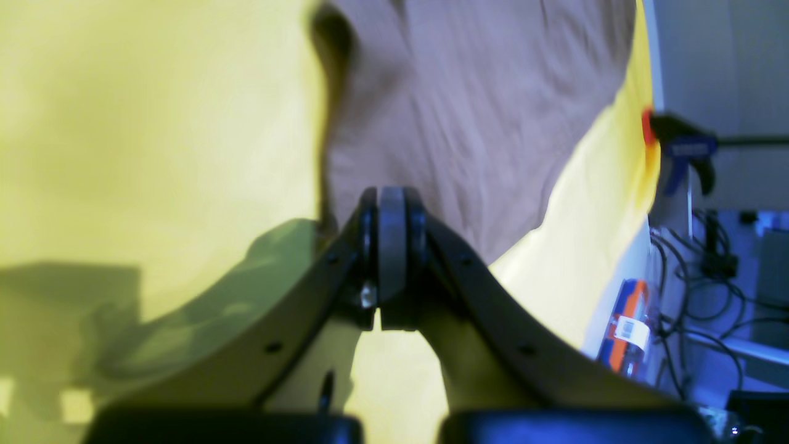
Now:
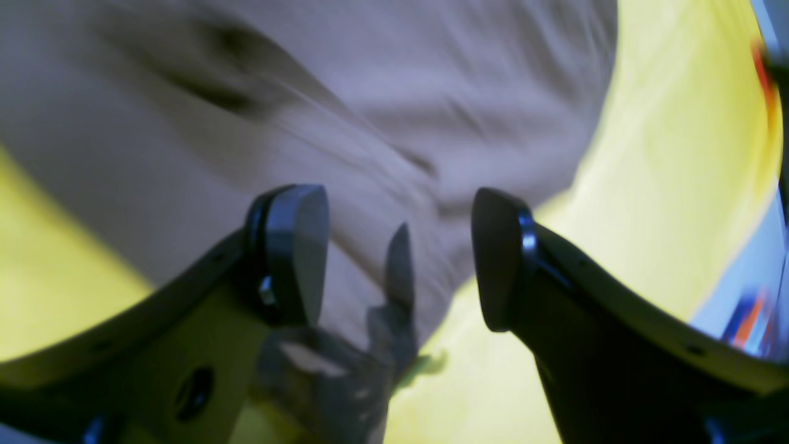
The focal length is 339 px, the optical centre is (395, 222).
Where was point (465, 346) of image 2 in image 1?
hidden
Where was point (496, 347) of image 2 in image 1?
hidden
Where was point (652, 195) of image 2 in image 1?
[589, 211]
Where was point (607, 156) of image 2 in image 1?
[567, 180]
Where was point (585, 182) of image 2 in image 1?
[555, 200]
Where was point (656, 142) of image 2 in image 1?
[591, 172]
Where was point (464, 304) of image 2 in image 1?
hidden
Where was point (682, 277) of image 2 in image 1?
[602, 271]
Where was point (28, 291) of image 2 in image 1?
[146, 298]
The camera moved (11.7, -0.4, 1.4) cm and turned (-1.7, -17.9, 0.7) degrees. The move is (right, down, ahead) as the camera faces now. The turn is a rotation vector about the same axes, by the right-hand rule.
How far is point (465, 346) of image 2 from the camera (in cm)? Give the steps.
Match in image 1: hidden, so can't triangulate
Depth by eye ≈ 24.0 cm
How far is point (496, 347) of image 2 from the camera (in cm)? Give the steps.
Match in image 1: hidden, so can't triangulate
Depth by eye ≈ 25.0 cm
